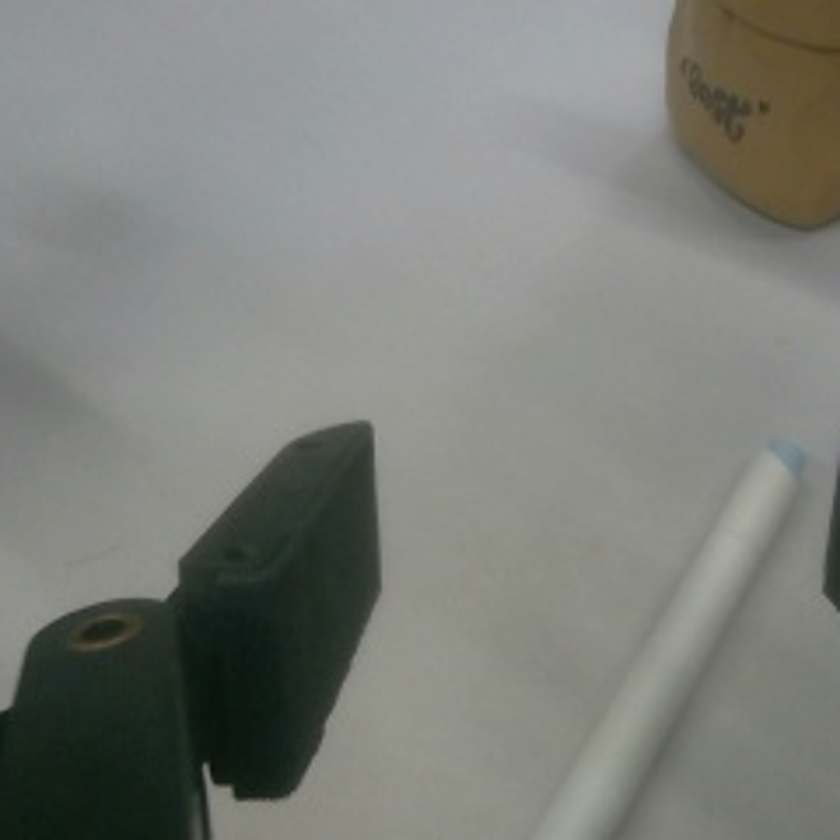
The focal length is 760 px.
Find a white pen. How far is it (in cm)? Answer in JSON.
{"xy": [691, 631], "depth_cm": 16.2}
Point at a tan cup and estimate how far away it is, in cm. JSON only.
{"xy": [810, 78], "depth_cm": 18.6}
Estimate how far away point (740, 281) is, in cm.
22.0
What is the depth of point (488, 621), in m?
0.173
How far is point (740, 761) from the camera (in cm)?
15.1
